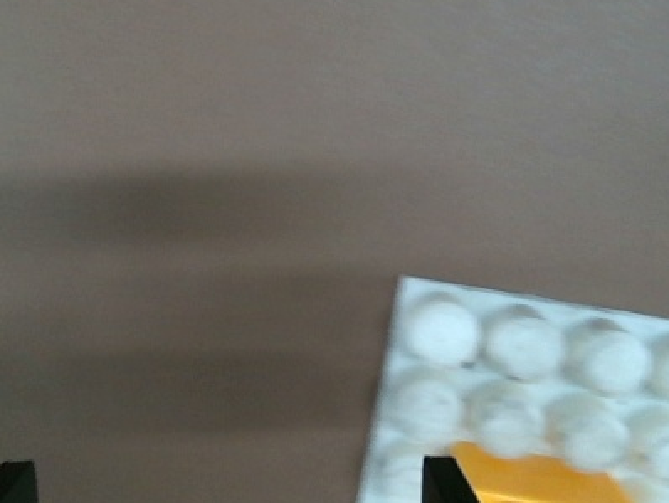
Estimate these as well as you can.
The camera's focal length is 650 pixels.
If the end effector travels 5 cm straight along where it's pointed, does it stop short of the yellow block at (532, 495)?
yep
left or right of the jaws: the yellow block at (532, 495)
right
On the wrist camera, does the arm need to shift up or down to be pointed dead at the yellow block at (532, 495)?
down
